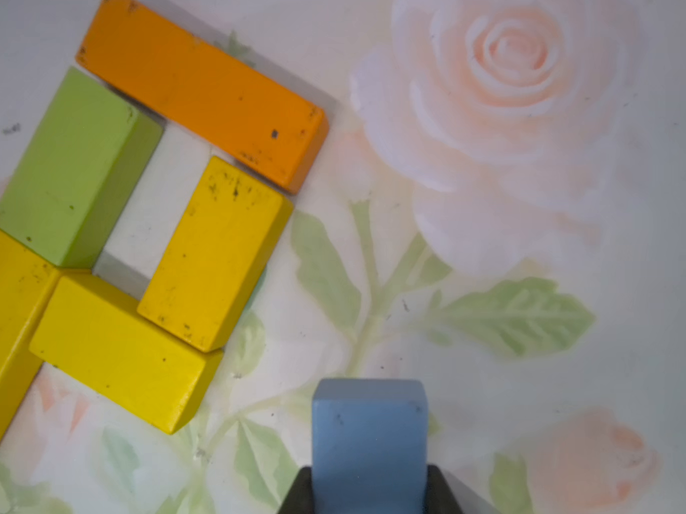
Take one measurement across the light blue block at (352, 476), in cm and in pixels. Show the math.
Actual span ≈ 2.6 cm
Edge pixels: (312, 476), (426, 476)
Span in the image = 426 − 312 = 114 px
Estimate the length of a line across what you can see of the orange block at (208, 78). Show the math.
Actual span ≈ 2.7 cm
Edge pixels: (182, 125), (224, 53)
Span in the image = √((224 − 182)² + (125 − 53)²) = 83 px
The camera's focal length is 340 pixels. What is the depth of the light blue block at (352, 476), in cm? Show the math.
Depth = focal length × actual span / span in the image = 340 × 2.6 / 114 = 7.8 cm
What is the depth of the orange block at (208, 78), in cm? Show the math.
Depth = focal length × actual span / span in the image = 340 × 2.7 / 83 = 11.1 cm
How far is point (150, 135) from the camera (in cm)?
12.6
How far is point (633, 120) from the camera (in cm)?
12.6
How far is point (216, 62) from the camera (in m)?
0.12
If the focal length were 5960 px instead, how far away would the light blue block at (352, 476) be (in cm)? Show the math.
Depth = focal length × actual span / span in the image = 5960 × 2.6 / 114 = 135.9 cm
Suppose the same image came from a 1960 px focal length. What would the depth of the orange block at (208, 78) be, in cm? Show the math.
Depth = focal length × actual span / span in the image = 1960 × 2.7 / 83 = 63.8 cm
